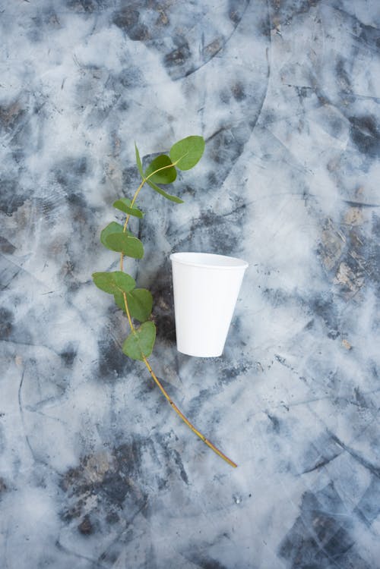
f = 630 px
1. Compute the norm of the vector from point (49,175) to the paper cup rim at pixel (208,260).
approximately 18.0 centimetres
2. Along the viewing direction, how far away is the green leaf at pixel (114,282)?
approximately 58.8 centimetres
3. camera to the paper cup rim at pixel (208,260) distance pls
approximately 63.0 centimetres
